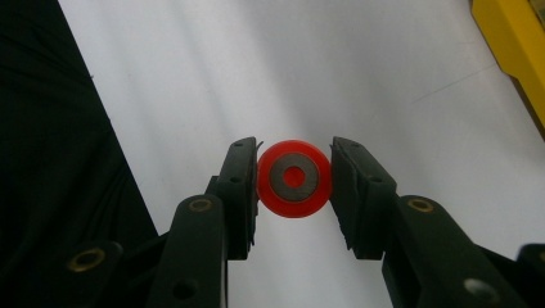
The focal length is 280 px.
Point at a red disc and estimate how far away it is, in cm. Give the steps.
Pixel: (288, 150)
Endpoints: (294, 140), (294, 217)
Size in pixels = 217 - 140 = 77 px
True size ≈ 2.4 cm
Depth = focal length × true size / size in pixels = 280 × 2.4 / 77 = 8.7 cm
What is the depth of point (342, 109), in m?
0.20
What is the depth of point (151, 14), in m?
0.21
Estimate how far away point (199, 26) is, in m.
0.21
